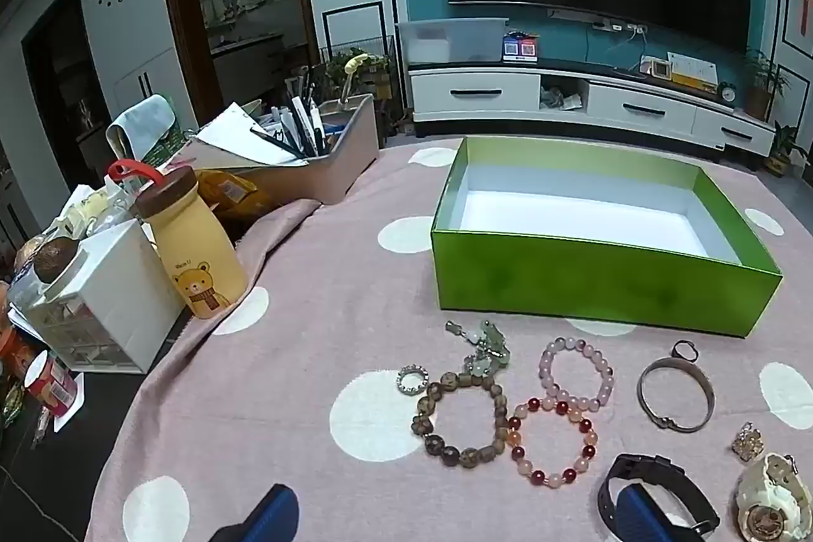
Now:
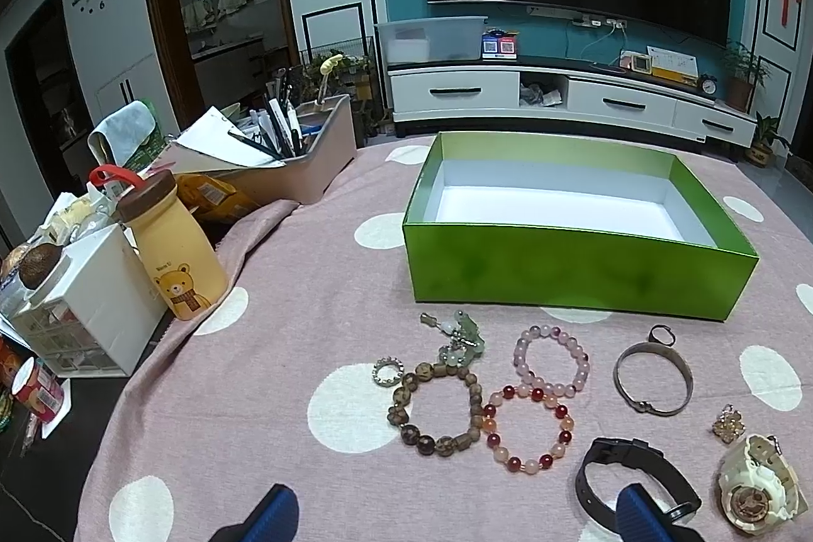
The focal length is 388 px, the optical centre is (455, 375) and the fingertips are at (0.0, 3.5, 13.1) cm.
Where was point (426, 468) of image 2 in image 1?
[449, 479]
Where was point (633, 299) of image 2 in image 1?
[657, 314]
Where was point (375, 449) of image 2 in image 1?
[398, 459]
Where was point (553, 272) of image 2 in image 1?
[578, 285]
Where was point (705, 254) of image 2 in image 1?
[729, 271]
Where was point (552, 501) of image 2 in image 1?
[573, 515]
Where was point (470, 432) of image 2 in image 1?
[494, 444]
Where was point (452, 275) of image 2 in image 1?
[477, 284]
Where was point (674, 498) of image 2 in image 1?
[693, 516]
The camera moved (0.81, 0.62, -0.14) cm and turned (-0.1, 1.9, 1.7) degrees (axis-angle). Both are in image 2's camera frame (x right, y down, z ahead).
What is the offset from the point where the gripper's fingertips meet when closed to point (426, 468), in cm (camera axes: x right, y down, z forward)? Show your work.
Same point in image 1: (449, 479)
Lens distortion: too large to triangulate
Depth by eye ≈ 22.2 cm
Right of the camera ≈ -1.7 cm
Down from the camera ≈ 5.5 cm
Offset = (right, down, depth) - fingertips = (-1.7, 5.5, 22.2) - (0.0, 3.5, 13.1) = (-1.7, 2.0, 9.1) cm
Is that point where the fingertips would close? no
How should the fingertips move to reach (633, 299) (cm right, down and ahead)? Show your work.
Same point in image 1: (657, 314)
Lens distortion: too large to triangulate
Depth by eye ≈ 27.6 cm
Right of the camera ≈ 13.9 cm
Down from the camera ≈ -5.9 cm
Offset = (right, down, depth) - fingertips = (13.9, -5.9, 27.6) - (0.0, 3.5, 13.1) = (13.9, -9.4, 14.5) cm
Is that point where the fingertips would close? no
